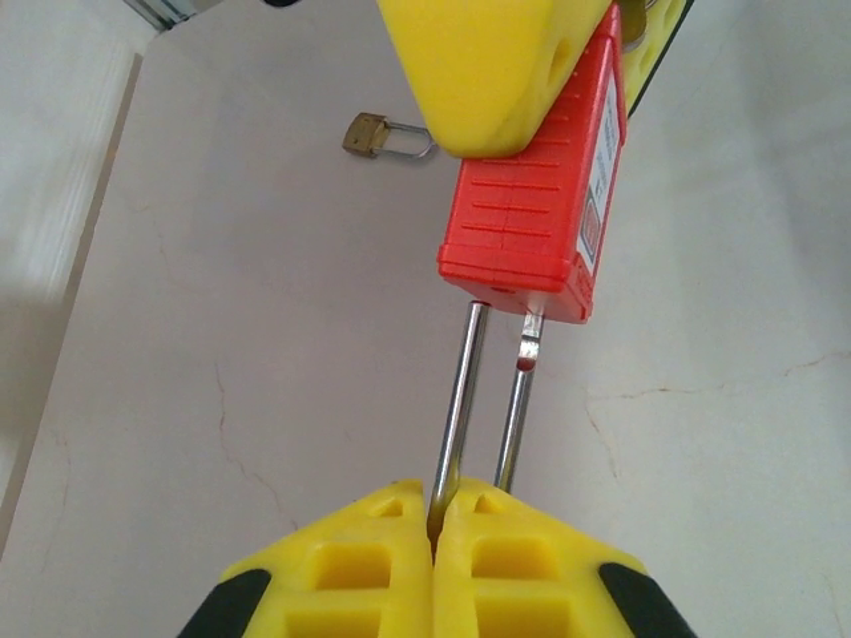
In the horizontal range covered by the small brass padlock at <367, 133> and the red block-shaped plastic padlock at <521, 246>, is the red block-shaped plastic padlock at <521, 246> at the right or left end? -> Right.
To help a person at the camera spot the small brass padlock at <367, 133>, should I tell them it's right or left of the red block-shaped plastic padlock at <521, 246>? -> Left.
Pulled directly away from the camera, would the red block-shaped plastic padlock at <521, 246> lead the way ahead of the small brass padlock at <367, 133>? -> No.
